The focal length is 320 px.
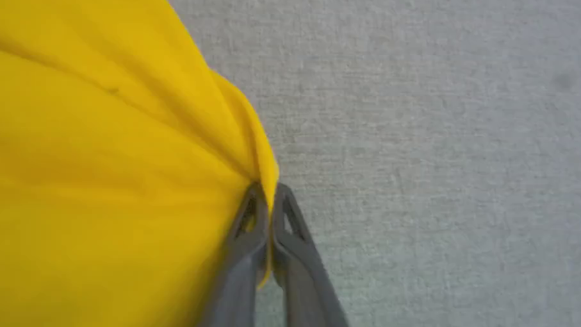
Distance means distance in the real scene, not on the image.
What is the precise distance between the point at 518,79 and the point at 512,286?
0.09 metres

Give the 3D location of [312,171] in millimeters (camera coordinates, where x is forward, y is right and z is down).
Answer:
(107, 7, 3)

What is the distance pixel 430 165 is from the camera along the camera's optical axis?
123 millimetres

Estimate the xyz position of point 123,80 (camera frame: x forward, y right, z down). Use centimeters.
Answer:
(9.5, -5.2, -2.6)

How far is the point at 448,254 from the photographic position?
0.12 m

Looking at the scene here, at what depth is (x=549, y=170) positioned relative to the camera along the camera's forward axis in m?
0.15

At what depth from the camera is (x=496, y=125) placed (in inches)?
5.61

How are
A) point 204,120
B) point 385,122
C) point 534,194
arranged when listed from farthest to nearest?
point 534,194 → point 385,122 → point 204,120

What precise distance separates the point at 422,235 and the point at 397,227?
1.0 centimetres

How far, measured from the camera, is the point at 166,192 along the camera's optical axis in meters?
0.10

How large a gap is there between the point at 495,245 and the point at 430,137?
4.7cm

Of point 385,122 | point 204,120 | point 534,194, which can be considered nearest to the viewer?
point 204,120

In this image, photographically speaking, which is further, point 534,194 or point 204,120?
point 534,194

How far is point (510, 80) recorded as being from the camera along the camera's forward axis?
0.503 ft

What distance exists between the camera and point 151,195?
94 millimetres

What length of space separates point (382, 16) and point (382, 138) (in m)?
0.05

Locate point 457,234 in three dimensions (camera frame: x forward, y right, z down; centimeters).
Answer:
(12.1, 6.0, 2.6)

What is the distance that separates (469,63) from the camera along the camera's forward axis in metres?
0.14

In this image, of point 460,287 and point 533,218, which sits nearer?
point 460,287

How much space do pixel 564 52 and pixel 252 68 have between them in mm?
172

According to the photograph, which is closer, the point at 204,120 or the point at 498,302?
the point at 204,120

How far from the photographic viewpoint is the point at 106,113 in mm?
91

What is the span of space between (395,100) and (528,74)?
0.08m
